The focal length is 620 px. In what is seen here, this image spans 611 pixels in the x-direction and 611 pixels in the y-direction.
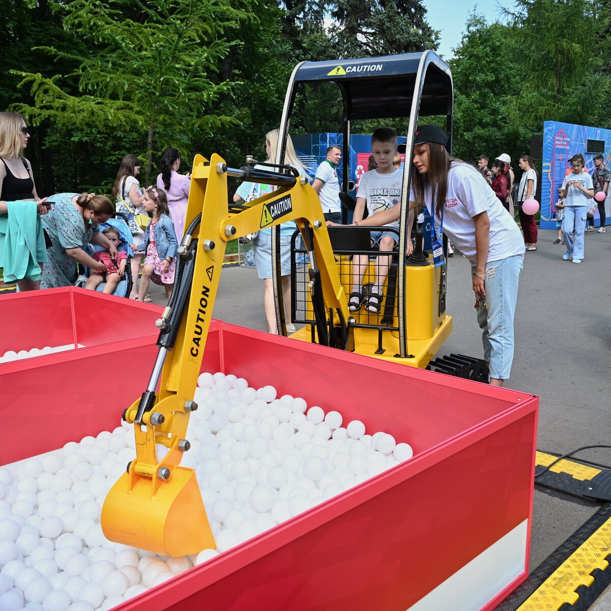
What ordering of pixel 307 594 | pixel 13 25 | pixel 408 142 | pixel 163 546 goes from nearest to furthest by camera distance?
pixel 307 594, pixel 163 546, pixel 408 142, pixel 13 25

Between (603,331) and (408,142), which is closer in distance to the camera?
(408,142)

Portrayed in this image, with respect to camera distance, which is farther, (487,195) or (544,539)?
(487,195)

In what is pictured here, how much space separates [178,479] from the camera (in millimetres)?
2326

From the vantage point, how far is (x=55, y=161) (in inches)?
823

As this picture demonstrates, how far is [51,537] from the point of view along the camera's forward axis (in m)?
2.79

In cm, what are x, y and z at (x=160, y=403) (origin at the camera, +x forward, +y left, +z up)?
(231, 54, -37)

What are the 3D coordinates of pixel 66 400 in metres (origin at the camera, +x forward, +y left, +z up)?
(3.54, 1.37, -0.55)

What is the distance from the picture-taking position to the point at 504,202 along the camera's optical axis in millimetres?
14328

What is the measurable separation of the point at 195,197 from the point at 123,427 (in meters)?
1.70

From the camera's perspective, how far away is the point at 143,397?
2279 millimetres

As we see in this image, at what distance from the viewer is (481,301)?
14.7 feet

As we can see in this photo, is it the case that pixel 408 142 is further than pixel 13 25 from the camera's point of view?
No

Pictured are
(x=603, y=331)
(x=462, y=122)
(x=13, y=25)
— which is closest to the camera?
(x=603, y=331)

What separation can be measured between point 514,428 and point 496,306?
198cm

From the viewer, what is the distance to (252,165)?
3.34 metres

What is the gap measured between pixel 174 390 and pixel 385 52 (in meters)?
29.4

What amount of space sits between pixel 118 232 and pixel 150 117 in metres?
6.31

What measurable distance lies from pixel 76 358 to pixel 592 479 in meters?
3.07

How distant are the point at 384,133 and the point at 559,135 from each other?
1513 cm

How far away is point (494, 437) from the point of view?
233 centimetres

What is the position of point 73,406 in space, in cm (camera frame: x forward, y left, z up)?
(357, 134, -58)

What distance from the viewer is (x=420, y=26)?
100 ft
